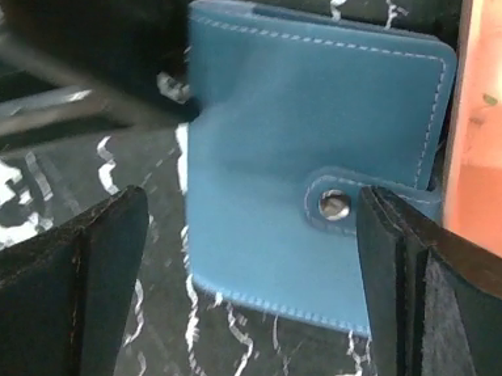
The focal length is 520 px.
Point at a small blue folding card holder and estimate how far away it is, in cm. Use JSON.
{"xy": [317, 105], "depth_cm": 14.6}
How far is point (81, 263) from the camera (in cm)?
9.4
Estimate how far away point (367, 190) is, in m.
0.135
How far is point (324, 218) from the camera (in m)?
0.158
